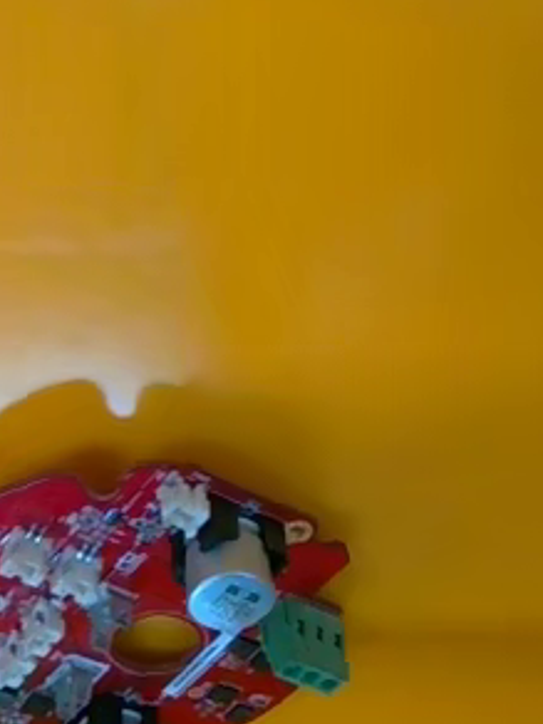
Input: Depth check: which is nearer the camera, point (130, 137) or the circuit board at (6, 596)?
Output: point (130, 137)
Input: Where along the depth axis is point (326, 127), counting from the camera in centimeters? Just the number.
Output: 15.7
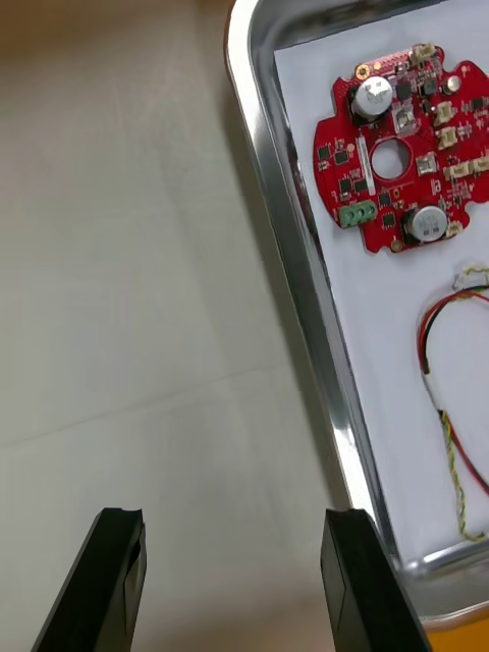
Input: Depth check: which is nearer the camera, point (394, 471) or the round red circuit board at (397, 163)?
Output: round red circuit board at (397, 163)
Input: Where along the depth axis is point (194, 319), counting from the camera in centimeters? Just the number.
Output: 21.0
